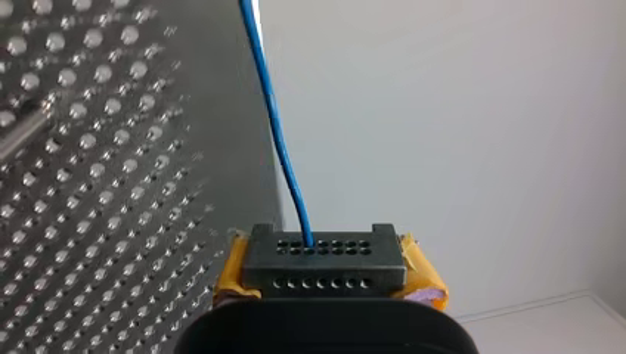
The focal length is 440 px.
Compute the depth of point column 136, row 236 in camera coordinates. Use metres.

Approx. 0.310 m.

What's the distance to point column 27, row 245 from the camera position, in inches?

Approx. 11.7 in.

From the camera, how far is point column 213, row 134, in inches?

Approx. 11.3 in.

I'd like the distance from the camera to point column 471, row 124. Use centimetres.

Approx. 107.5 cm.

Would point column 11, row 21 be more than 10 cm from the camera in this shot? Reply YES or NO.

YES.

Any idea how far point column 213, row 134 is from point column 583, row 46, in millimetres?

Approx. 1066 mm.

